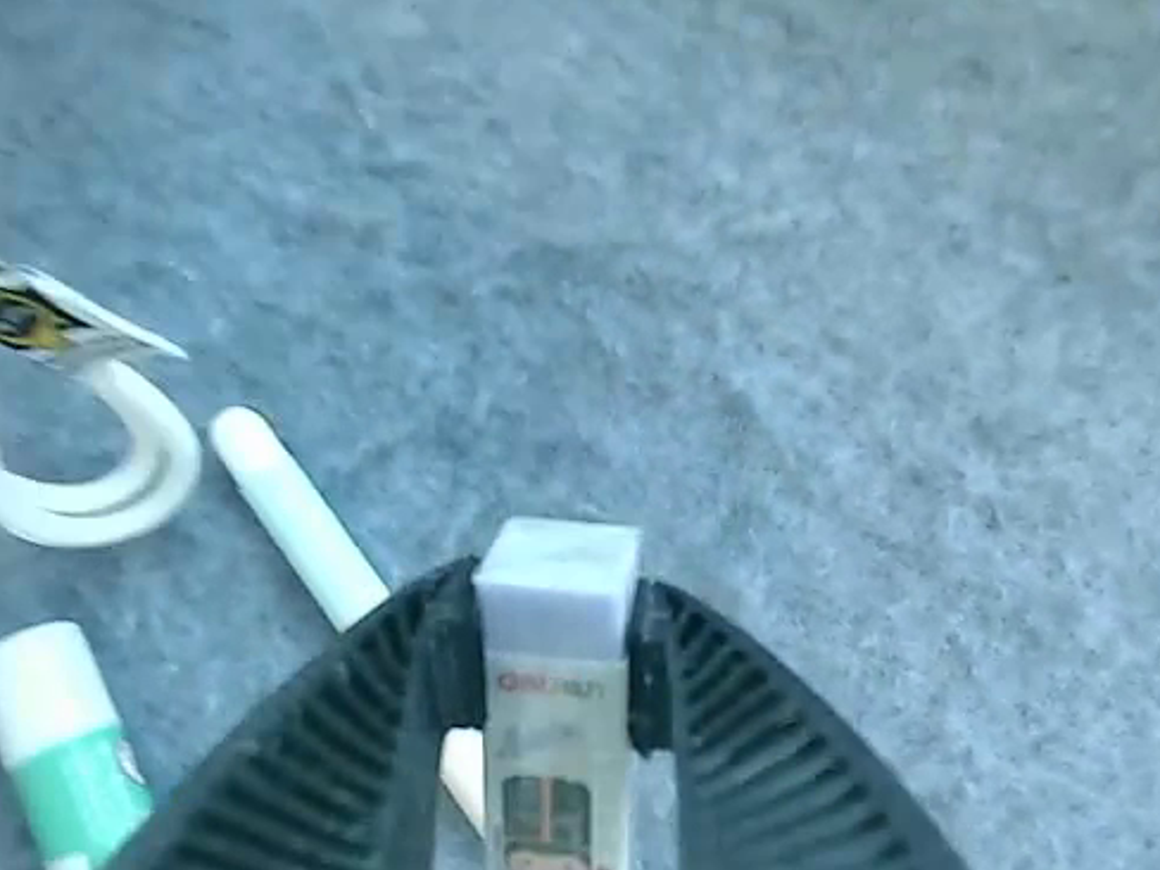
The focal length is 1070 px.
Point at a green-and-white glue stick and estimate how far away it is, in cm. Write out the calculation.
Location: (53, 752)
Endpoints: (10, 776), (120, 732)
Span in the image = √((120 − 10)² + (776 − 732)²) = 118 px
True span ≈ 2.1 cm
Distance from the camera = focal length × true span ÷ span in the image = 1070 × 2.1 ÷ 118 = 19.0 cm
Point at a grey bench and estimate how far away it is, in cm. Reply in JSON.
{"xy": [966, 253], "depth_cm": 22.7}
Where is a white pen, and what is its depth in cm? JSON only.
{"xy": [303, 526], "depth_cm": 20.5}
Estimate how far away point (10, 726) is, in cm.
18.9
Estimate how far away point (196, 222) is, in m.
0.229
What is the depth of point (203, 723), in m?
0.205
